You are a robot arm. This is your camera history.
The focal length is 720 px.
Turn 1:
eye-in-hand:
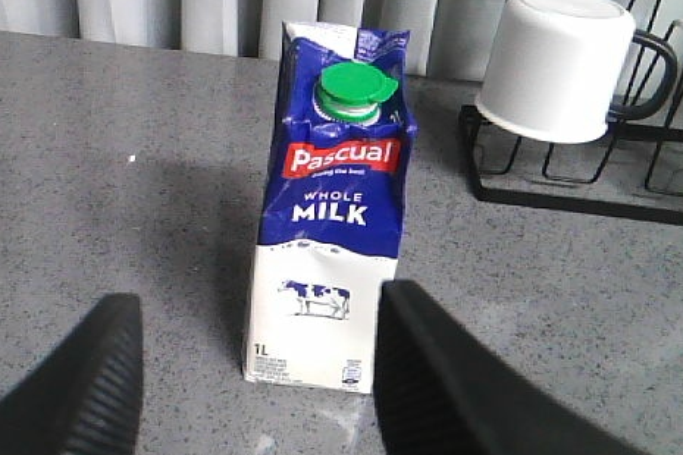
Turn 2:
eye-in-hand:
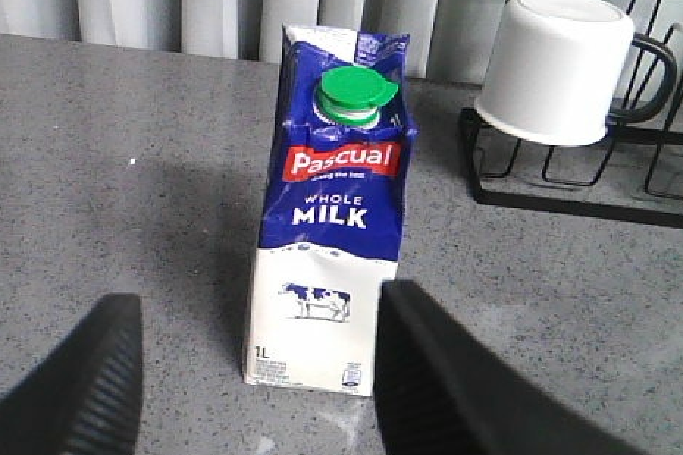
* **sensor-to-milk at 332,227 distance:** 358 millimeters
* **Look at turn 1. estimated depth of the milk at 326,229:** 358 millimeters
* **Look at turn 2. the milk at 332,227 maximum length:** 205 millimeters
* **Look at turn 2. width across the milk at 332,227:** 68 millimeters
